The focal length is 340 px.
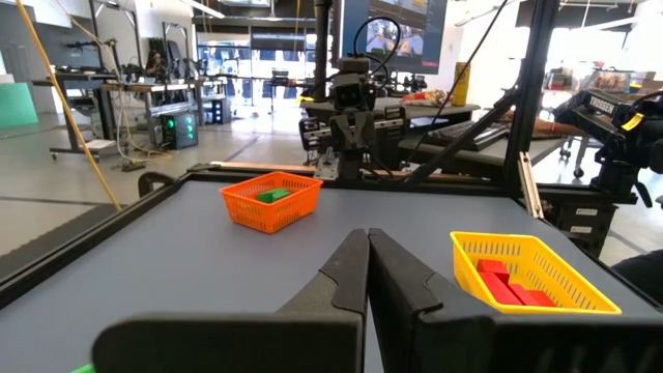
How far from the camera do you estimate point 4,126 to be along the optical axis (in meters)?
4.251

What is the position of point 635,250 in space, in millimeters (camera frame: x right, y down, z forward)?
(2069, 414, 2280)

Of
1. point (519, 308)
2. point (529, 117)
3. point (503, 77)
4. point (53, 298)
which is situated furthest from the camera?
point (503, 77)

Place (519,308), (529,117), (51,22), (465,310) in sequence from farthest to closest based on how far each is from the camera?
(51,22)
(529,117)
(519,308)
(465,310)

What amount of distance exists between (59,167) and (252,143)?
2115mm

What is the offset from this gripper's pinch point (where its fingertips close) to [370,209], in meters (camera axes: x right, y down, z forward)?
(0.059, 0.019, 0.535)

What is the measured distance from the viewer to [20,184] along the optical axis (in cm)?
312.7

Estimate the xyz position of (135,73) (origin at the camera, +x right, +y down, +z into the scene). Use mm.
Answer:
(-2423, -1422, 4044)

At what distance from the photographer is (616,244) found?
7.739 feet

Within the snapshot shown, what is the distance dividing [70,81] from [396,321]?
15.676 ft

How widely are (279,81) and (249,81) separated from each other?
0.533 metres

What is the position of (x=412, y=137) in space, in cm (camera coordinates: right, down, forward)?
(23.5, -15.8, 100.7)

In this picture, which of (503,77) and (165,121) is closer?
(503,77)

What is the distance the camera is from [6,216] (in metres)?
2.522

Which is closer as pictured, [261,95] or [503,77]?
[503,77]

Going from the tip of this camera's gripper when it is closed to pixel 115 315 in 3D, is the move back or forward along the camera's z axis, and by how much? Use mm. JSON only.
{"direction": "forward", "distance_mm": 237}

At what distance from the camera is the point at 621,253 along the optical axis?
2.229 m

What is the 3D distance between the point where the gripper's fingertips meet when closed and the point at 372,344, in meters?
0.251

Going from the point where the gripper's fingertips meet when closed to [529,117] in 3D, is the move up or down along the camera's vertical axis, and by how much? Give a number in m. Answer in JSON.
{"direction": "up", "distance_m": 0.169}

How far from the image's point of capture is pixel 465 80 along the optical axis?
4.038 feet

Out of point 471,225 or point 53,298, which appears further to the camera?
point 471,225

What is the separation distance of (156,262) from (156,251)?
31 mm

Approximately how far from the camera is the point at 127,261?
445 mm

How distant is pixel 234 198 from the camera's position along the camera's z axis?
535mm

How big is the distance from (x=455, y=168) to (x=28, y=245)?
2635 millimetres

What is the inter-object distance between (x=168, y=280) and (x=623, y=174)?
903 mm

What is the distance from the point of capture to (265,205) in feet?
1.650
